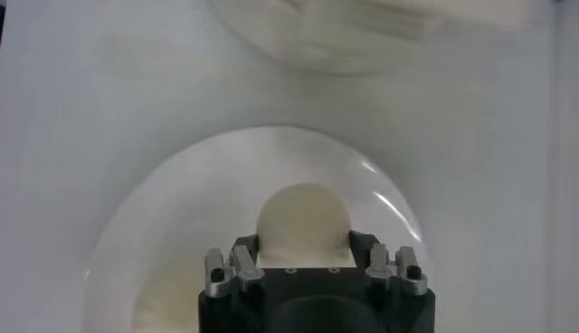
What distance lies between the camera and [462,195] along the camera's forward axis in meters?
0.326

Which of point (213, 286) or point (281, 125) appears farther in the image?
point (281, 125)

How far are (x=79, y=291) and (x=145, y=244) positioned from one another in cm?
6.6

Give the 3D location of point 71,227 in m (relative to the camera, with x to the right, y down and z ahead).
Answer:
(-0.183, 0.046, 0.245)

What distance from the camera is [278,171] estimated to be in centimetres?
26.7

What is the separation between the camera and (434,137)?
1.056 ft

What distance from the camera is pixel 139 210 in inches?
9.58

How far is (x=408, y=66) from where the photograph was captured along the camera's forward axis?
31.8cm

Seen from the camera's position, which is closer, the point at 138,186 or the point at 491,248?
the point at 138,186

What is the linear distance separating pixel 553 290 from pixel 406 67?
1.026 feet

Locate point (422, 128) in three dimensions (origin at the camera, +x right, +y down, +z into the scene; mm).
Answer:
(141, -47, 319)

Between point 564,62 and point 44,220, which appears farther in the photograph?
point 564,62

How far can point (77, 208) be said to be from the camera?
24.6cm

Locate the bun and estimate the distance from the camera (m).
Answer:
[303,217], 0.225 m

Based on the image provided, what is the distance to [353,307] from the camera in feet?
0.438

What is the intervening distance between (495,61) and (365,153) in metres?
0.199

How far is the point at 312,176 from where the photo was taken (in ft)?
0.899

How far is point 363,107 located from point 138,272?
0.258 metres
